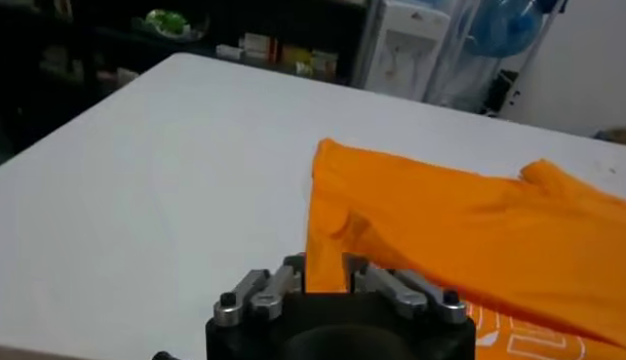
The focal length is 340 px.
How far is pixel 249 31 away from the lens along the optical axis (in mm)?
1893

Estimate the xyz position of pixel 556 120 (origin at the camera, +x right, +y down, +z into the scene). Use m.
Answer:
(1.471, -0.358, 2.041)

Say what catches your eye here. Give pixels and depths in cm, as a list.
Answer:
- shirt (474, 231): 38.8 cm

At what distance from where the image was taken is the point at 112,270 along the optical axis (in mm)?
262

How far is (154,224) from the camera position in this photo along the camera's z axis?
30.8 centimetres

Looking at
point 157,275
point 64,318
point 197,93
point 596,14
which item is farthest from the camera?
point 596,14

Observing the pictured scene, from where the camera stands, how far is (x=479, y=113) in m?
1.965

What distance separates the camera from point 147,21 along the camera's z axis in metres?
1.673

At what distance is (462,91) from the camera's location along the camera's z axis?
6.563 feet

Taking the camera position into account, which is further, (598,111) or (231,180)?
(598,111)

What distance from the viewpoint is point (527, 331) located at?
0.925ft

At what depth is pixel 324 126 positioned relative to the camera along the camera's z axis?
1.774 ft

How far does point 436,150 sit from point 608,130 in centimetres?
219.3

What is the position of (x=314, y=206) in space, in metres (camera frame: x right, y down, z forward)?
(0.002, 0.029, 0.368)

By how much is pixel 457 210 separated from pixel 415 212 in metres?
0.059

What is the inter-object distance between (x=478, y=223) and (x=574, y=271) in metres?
0.104

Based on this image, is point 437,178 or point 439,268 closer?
point 439,268

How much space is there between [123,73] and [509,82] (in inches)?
82.32
